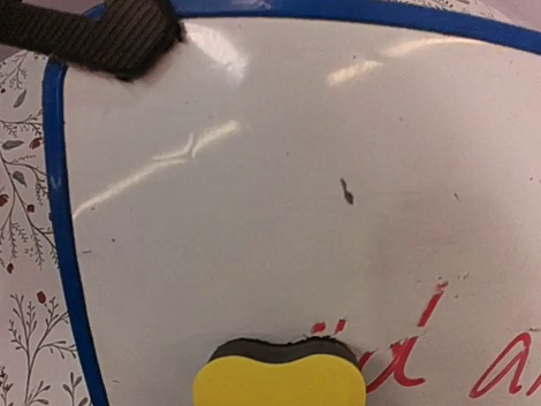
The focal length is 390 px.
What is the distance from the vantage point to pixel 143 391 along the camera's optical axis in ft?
0.331

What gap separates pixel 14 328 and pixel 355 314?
0.709 ft

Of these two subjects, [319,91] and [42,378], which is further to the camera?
[42,378]

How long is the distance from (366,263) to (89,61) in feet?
0.250

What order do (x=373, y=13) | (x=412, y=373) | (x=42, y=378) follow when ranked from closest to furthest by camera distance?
(x=373, y=13), (x=412, y=373), (x=42, y=378)

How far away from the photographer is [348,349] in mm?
91

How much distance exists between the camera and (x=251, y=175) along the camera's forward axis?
84 mm

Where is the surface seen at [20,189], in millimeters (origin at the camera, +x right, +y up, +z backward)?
(-190, 13, -257)

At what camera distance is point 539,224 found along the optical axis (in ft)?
0.279

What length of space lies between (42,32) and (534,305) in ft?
0.465

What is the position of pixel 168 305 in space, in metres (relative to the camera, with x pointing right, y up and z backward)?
(-0.025, -0.025, -0.093)

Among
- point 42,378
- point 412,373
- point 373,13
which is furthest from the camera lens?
point 42,378

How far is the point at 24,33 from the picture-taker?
68mm

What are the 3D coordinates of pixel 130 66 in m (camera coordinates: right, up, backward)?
(-0.028, 0.028, -0.074)

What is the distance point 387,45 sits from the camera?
7.5 centimetres

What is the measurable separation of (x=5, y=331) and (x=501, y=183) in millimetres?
264

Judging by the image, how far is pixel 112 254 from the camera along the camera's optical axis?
0.089 m

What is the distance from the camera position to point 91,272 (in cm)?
9.0

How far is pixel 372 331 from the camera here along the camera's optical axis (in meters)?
0.095

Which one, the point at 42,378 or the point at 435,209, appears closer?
the point at 435,209

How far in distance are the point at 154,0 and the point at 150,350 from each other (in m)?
0.085

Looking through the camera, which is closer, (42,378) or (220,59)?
(220,59)

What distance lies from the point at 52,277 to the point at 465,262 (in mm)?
231
